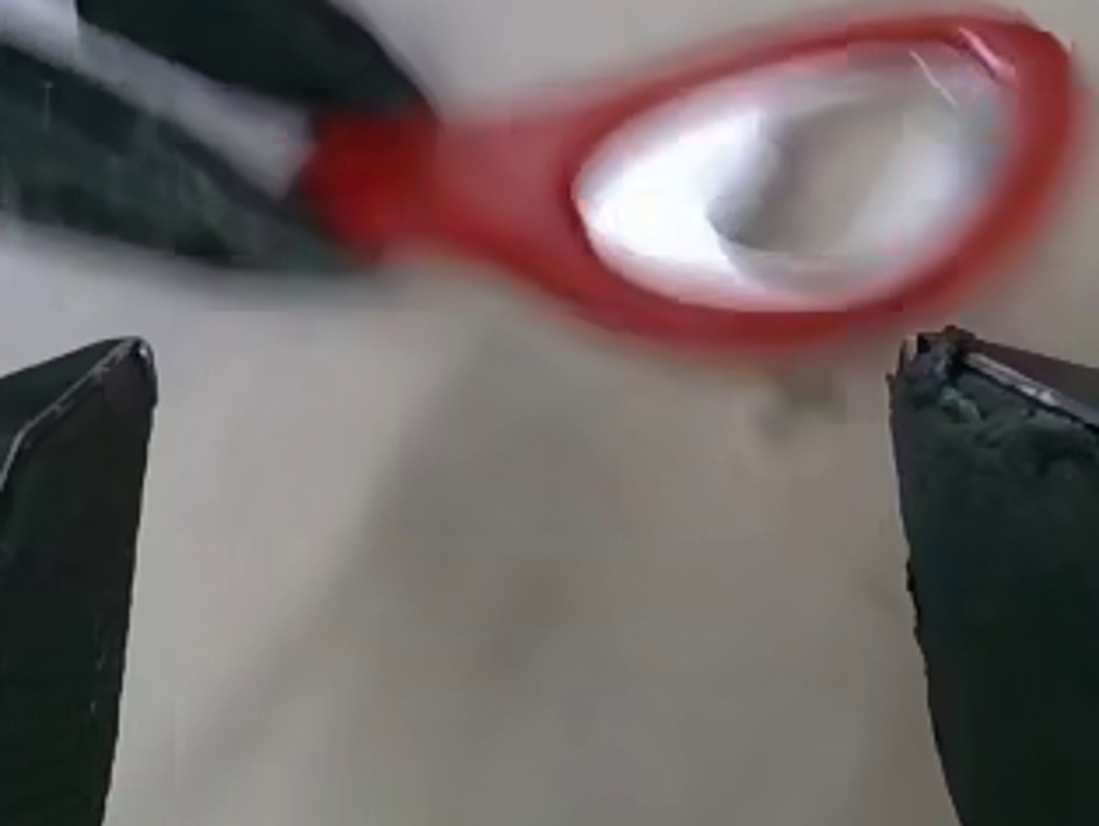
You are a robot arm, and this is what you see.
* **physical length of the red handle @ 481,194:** 0.063m.
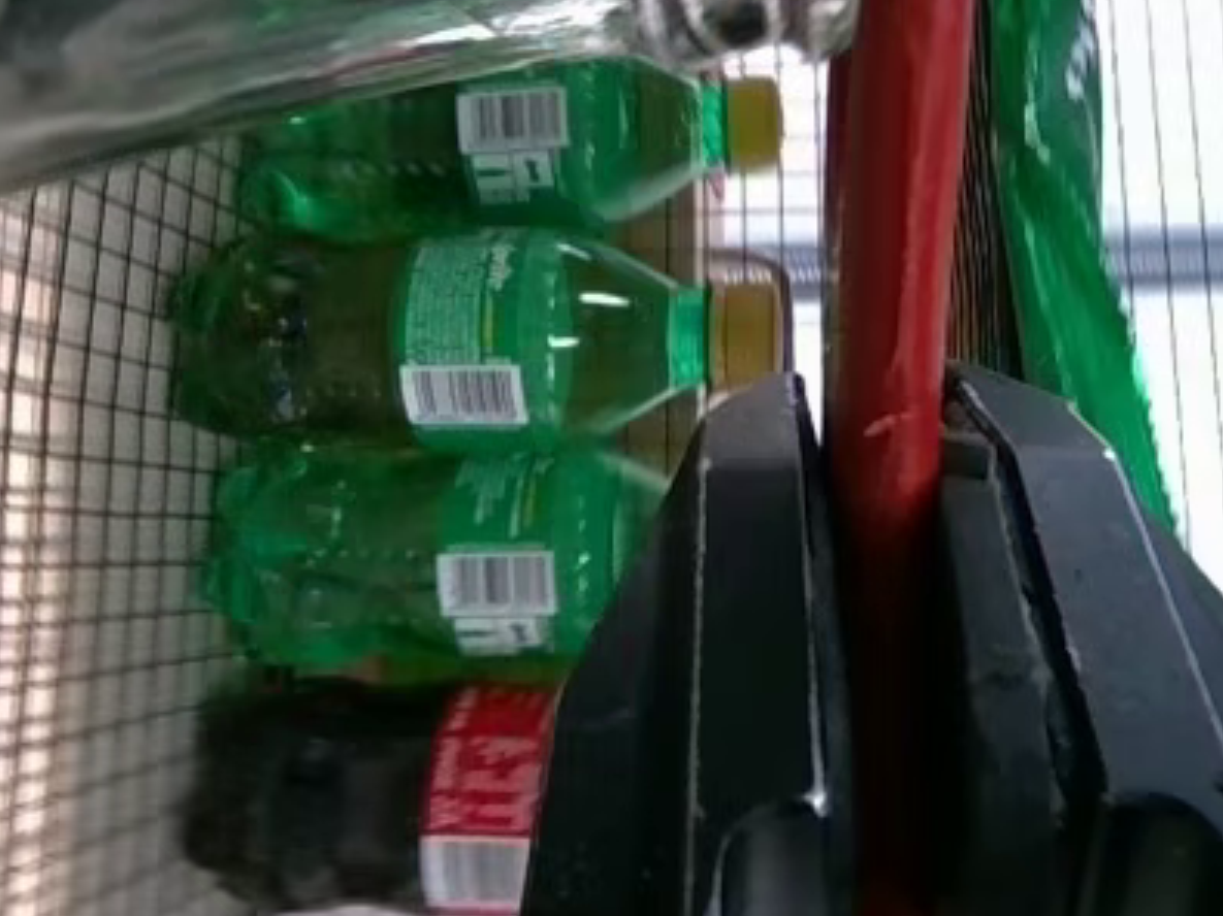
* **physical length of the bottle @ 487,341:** 0.158m.
